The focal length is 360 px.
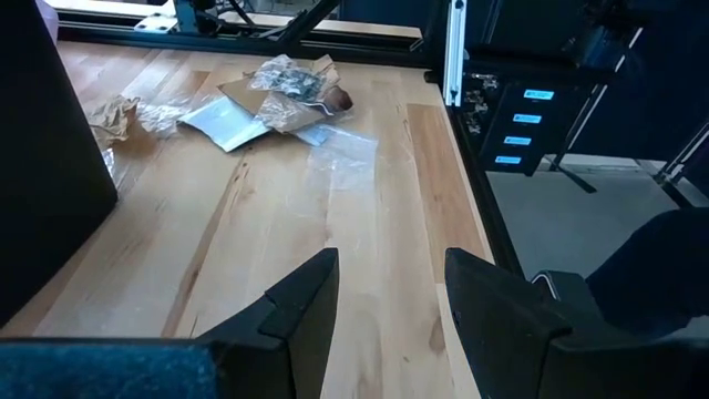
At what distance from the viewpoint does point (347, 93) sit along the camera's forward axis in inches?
17.19

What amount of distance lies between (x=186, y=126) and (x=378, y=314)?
0.294 m

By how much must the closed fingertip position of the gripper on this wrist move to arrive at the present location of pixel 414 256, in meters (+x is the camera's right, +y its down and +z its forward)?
(0.037, 0.025, 0.181)

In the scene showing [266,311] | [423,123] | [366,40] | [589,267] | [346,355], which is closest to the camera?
[266,311]

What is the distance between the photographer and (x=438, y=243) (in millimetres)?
303

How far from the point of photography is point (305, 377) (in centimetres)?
7.0

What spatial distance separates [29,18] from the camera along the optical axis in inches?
7.97

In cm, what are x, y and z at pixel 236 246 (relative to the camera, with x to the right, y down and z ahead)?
(-9.5, 3.5, 28.4)

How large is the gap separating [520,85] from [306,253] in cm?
45.5

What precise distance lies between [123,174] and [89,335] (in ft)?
0.526

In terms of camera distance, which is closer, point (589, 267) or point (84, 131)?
point (84, 131)

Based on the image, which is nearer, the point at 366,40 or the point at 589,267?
the point at 366,40

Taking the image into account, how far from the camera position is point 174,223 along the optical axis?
295 mm

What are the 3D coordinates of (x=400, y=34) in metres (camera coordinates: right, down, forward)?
(0.072, -0.276, 0.590)

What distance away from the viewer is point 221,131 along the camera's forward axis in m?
0.379

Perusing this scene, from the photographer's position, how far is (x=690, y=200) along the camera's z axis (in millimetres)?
1606

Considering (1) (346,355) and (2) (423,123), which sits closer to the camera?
(1) (346,355)

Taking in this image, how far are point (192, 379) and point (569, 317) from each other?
0.200ft

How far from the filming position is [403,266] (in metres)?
0.283

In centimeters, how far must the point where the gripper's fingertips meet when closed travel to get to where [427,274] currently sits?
18.0

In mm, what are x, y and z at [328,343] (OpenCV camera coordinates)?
(-7, 35, 90)

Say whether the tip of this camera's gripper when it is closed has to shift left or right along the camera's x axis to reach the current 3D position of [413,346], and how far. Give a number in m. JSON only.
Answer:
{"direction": "right", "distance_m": 0.027}

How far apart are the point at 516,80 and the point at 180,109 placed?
48.2cm

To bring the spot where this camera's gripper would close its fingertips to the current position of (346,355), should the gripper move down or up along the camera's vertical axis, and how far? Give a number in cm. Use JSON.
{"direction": "down", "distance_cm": 7.9}

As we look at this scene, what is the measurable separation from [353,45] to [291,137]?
0.234 metres

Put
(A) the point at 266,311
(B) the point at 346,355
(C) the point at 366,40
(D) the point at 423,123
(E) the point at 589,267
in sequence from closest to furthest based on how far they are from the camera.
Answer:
(A) the point at 266,311
(B) the point at 346,355
(D) the point at 423,123
(C) the point at 366,40
(E) the point at 589,267

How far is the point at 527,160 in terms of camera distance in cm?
64.6
